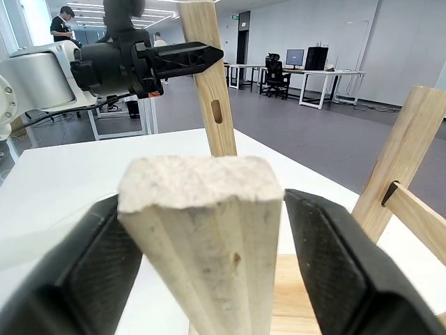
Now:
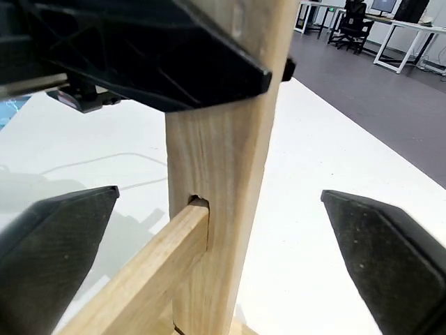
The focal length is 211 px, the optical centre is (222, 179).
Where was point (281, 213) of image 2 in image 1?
hidden
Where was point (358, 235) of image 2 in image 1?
on the gripper
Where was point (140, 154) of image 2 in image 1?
hidden
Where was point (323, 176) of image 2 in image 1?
hidden
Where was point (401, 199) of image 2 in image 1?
hidden
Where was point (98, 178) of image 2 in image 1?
hidden
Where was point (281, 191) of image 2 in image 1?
hidden
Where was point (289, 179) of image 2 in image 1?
hidden
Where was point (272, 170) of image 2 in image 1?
hidden
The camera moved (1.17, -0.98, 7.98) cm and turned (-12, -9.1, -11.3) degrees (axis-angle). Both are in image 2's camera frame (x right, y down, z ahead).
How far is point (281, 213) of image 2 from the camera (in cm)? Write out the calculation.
Same point in image 1: hidden, so can't triangulate
Depth: about 24.2 cm
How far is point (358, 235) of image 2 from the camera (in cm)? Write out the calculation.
Same point in image 1: it moves with the camera, so can't triangulate
Depth: about 7.2 cm
